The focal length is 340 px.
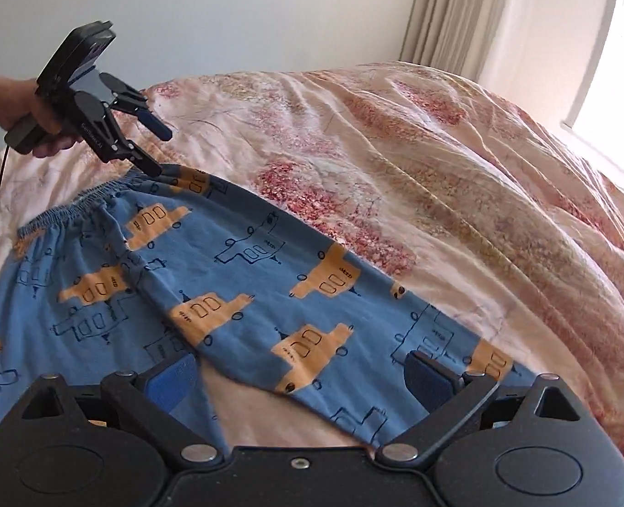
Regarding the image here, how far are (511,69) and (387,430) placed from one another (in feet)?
8.172

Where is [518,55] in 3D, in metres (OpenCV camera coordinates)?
(1.414, -1.375, 1.739)

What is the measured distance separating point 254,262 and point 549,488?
13.10 inches

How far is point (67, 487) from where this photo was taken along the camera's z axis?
0.036 m

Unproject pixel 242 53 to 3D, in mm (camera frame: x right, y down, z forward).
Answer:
(-351, -1052, 1546)

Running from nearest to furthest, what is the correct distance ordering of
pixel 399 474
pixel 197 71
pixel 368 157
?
pixel 399 474
pixel 368 157
pixel 197 71

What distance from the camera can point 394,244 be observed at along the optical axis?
1.375ft

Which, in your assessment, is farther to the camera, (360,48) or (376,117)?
(360,48)

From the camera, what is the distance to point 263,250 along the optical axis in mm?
372

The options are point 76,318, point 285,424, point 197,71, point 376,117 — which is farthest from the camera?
point 197,71

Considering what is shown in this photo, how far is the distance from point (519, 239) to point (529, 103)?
215.5cm

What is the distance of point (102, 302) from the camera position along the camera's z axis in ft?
0.931

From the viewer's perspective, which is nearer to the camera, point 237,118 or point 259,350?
point 259,350

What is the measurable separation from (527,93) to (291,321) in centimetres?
246.7

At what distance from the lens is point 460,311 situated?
0.353 metres

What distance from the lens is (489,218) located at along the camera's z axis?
458mm

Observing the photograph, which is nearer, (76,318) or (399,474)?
(399,474)

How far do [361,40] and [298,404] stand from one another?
2371 mm

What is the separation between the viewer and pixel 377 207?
0.473 m

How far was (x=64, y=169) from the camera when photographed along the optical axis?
41.1 cm

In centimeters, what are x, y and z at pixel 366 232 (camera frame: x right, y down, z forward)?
(7.0, -2.7, 44.0)

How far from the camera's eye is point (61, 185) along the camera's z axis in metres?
0.385

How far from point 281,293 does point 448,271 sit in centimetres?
20.6
